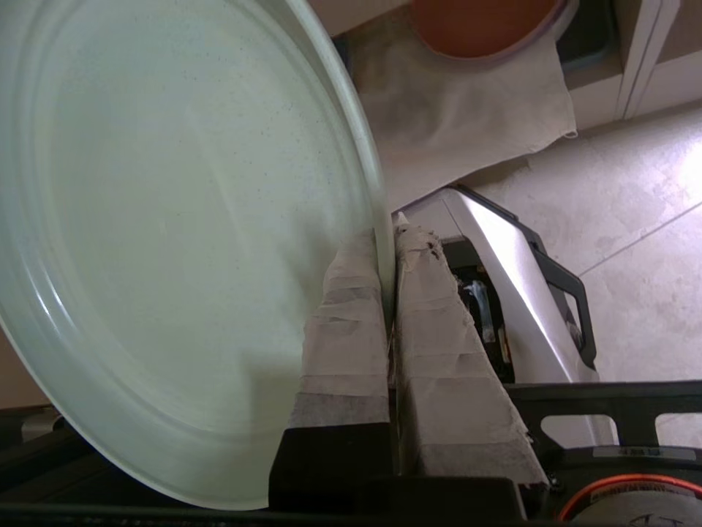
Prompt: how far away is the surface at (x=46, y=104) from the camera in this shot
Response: Around 17.7 cm.

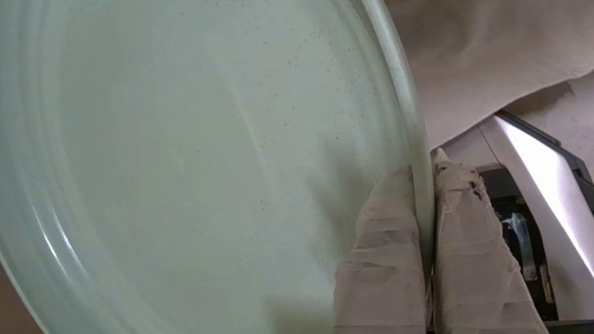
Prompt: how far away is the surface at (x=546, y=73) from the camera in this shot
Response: Around 63.5 cm.

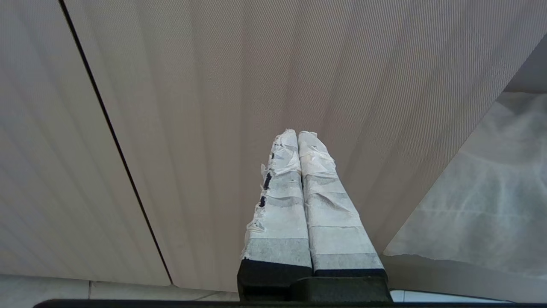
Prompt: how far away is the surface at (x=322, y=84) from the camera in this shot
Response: Around 28.1 cm.

